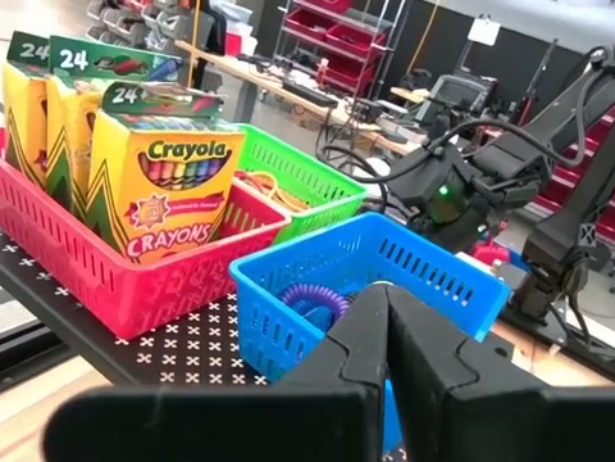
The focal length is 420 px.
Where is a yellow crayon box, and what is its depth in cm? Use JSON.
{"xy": [167, 148], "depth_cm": 20.5}
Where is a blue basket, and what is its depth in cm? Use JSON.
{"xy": [360, 252], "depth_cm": 30.8}
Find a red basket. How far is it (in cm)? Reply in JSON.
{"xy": [135, 295], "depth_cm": 18.4}
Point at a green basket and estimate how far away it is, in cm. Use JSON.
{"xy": [317, 185], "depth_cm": 37.5}
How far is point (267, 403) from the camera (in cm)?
3.5
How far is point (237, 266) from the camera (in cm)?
19.3
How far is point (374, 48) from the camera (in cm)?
448.0
